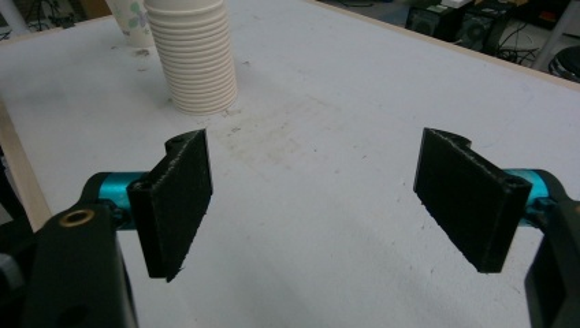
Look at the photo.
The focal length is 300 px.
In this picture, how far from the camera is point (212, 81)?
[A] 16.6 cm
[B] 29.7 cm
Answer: [B]
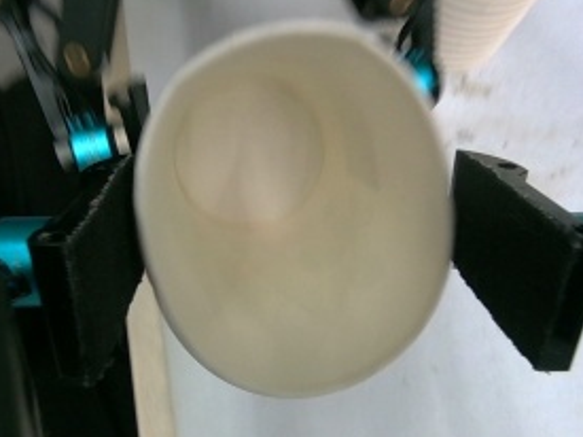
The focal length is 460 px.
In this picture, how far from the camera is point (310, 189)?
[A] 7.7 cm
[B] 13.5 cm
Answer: [B]
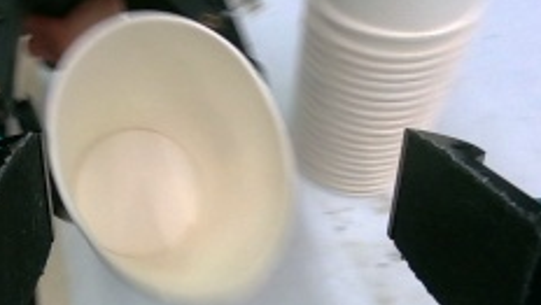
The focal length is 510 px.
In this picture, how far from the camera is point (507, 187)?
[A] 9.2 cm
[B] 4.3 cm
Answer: [A]
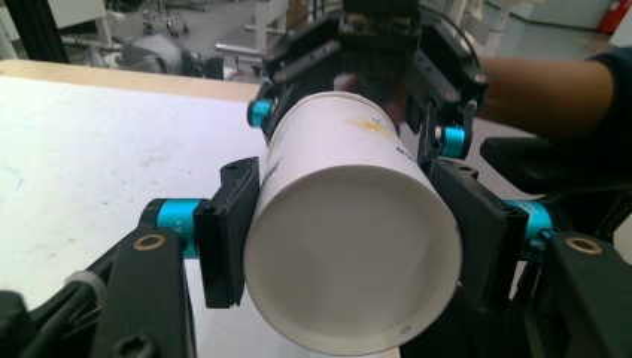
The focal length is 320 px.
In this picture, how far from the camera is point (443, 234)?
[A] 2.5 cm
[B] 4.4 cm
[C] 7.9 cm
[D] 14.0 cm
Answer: [C]
